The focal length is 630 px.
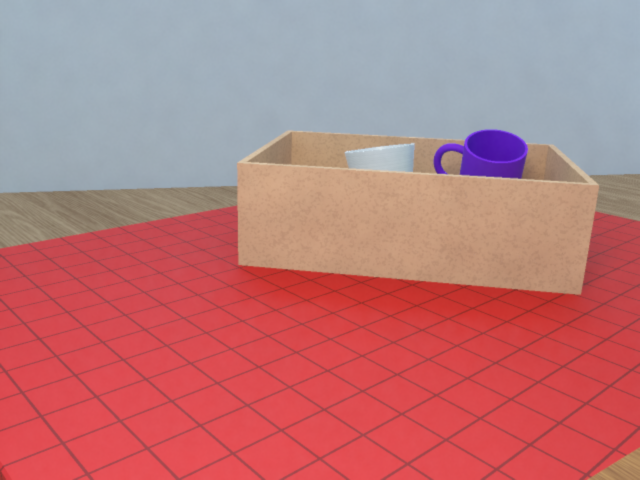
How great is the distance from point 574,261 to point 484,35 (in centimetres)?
351.6

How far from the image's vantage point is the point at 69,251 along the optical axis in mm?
764

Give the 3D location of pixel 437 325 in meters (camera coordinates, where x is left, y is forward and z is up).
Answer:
(-0.111, 0.597, -0.080)

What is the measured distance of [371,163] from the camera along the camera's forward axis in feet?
2.42

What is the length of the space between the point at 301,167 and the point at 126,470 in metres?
0.39

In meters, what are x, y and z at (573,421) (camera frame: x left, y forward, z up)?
(-0.181, 0.452, -0.130)

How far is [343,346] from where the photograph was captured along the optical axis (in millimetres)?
551

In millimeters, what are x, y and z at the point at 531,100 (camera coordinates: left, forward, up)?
(-1361, 4079, 898)

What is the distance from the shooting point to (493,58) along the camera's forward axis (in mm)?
3926

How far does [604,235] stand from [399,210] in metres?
0.38

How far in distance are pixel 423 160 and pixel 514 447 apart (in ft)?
1.82

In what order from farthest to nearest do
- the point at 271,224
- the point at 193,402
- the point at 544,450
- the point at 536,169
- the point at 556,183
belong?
the point at 536,169, the point at 271,224, the point at 556,183, the point at 193,402, the point at 544,450

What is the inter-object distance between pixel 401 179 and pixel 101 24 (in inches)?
122.41

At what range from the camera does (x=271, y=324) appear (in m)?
0.59

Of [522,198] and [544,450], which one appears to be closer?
[544,450]

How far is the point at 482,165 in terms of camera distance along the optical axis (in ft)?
2.50

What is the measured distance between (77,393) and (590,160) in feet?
14.46

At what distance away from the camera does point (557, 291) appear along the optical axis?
0.68 metres

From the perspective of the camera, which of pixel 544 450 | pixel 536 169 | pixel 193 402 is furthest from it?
pixel 536 169

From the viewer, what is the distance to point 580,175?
68.9cm

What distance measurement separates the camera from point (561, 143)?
166.58 inches

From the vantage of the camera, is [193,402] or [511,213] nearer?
[193,402]

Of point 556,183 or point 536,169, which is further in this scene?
point 536,169
